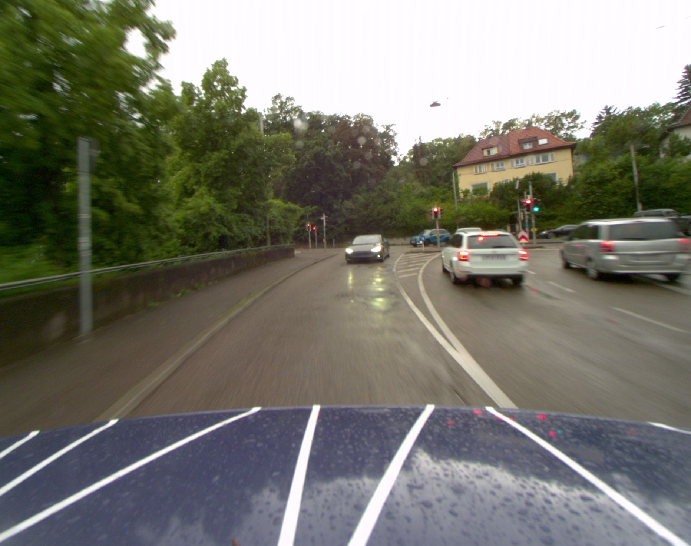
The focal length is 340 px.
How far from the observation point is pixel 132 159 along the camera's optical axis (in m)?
7.82

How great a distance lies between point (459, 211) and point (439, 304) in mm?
39649

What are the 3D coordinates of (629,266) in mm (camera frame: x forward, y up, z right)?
(8385, 201, 6456)

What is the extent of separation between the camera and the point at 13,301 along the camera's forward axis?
402cm

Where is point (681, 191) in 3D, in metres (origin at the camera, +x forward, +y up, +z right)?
(35.79, 8.28, 33.02)

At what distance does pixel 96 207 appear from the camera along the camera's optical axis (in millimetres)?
8003

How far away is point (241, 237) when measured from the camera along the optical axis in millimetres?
15434

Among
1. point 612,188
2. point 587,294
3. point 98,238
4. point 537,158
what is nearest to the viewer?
point 98,238

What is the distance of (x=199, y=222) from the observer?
43.5 feet

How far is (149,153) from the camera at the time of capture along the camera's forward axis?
823cm

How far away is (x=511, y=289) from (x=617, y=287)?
12.2ft

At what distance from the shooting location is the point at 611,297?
8754 millimetres

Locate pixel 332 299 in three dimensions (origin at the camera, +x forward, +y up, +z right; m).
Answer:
(8.89, -0.67, -0.39)

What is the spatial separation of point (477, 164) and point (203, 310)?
54190 mm

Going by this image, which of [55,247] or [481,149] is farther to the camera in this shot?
[481,149]

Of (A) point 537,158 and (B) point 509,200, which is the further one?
(A) point 537,158

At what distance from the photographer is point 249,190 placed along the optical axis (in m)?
18.0

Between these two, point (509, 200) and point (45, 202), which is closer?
point (45, 202)

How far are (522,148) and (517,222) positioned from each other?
13.7 m

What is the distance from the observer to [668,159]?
41.0m

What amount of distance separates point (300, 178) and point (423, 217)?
58.7ft

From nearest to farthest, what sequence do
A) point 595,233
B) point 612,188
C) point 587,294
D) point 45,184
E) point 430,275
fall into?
point 45,184 < point 587,294 < point 595,233 < point 430,275 < point 612,188

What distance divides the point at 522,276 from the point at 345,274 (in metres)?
7.27
